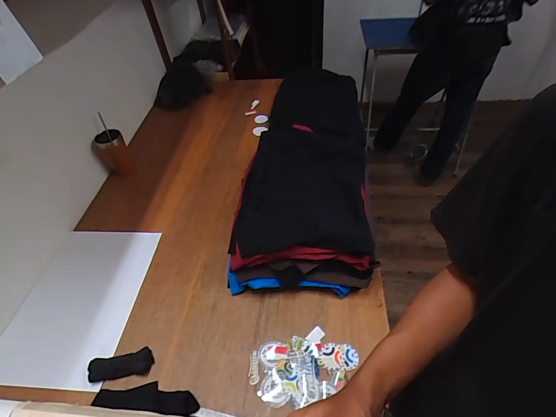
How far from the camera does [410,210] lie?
2.02m

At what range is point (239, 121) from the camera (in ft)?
4.32

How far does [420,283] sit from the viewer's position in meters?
1.65

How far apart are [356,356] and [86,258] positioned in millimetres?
759

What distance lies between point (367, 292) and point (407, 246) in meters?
1.14

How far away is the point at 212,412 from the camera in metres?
0.63

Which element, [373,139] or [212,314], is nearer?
[212,314]

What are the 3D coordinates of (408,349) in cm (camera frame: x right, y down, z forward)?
(15.2, 16.4, 37.3)

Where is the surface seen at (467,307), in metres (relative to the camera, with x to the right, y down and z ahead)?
(0.236, 0.122, 0.399)

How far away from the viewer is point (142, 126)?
120.9cm

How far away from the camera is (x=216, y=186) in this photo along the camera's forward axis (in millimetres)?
1023

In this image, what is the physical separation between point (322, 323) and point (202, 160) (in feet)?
2.48

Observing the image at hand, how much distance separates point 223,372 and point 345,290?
324 millimetres

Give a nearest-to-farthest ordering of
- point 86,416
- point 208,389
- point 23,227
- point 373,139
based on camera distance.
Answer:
point 86,416, point 208,389, point 23,227, point 373,139

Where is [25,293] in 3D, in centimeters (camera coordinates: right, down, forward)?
(-67.7, 22.7, 86.3)

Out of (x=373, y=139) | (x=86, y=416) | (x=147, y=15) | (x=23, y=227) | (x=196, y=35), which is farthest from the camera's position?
(x=373, y=139)

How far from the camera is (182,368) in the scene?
26.85 inches

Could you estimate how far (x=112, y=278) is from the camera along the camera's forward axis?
90.3cm

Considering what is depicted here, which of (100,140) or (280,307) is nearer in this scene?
(280,307)

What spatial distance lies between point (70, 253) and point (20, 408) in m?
0.47

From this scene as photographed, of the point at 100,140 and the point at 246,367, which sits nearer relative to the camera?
the point at 246,367

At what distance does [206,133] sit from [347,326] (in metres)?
0.87

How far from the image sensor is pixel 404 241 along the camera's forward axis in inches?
71.85
